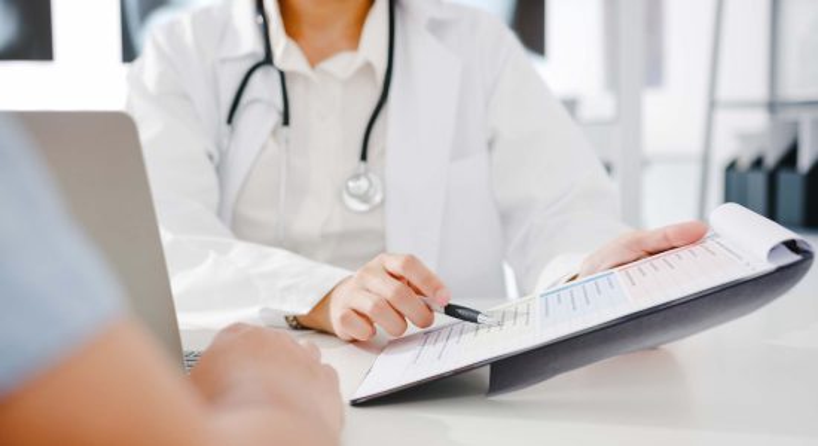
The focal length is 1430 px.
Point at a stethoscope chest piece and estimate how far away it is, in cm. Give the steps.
Pixel: (363, 191)
Edge pixels: (359, 211), (365, 162)
Span in the image = √((365 − 359)² + (211 − 162)²) = 49 px
Physical span ≈ 6.1 cm
Distance from the camera = focal length × physical span ÷ span in the image = 1430 × 6.1 ÷ 49 = 178.0 cm
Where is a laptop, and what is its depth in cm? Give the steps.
Pixel: (110, 207)
Edge pixels: (66, 112), (188, 367)
Span in the image = √((188 − 66)² + (367 − 112)²) = 283 px
Physical span ≈ 20.6 cm
Distance from the camera = focal length × physical span ÷ span in the image = 1430 × 20.6 ÷ 283 = 104.1 cm
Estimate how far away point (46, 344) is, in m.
0.752
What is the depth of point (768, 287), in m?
1.072
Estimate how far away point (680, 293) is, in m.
1.074
